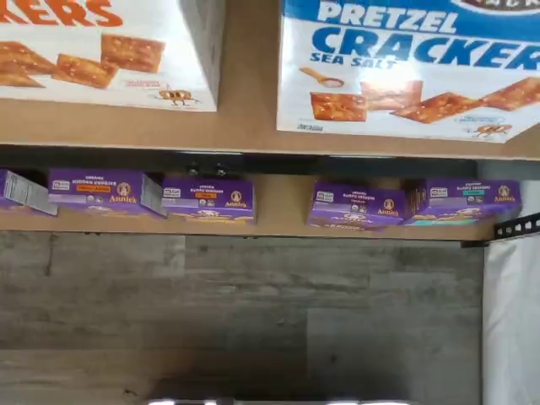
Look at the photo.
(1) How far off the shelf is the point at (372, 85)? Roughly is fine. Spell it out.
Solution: Eighty-two millimetres
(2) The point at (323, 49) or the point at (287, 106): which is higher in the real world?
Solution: The point at (323, 49)
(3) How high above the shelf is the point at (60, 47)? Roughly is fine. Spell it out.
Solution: Eighty-six millimetres
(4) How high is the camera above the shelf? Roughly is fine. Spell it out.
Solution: Three hundred seven millimetres
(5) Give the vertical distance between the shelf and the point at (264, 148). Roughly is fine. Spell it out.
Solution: Zero millimetres
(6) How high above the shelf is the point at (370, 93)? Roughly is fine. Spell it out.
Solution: Seventy-two millimetres
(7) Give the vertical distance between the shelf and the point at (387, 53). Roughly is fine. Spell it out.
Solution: One hundred fourteen millimetres
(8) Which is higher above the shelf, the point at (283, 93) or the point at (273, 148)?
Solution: The point at (283, 93)
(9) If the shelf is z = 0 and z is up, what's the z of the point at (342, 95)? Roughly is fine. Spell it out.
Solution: Sixty-seven millimetres
